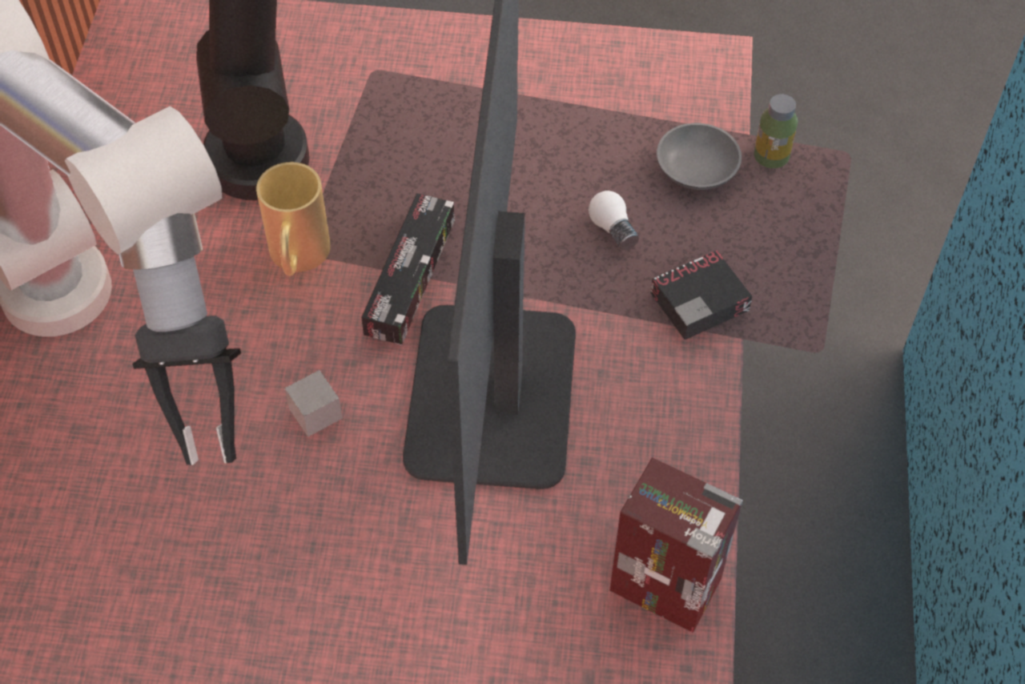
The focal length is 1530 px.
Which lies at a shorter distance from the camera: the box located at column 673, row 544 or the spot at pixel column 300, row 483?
the box located at column 673, row 544
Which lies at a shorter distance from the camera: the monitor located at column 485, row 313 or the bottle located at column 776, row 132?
the monitor
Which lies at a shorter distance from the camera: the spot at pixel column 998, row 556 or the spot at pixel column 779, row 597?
the spot at pixel column 998, row 556
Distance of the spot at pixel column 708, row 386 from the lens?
1.64 meters
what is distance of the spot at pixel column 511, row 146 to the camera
1.59 meters
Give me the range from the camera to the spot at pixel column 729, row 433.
1.61 meters
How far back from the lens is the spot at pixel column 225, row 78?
1.65 meters
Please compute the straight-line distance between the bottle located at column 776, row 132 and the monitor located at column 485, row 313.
0.56 meters
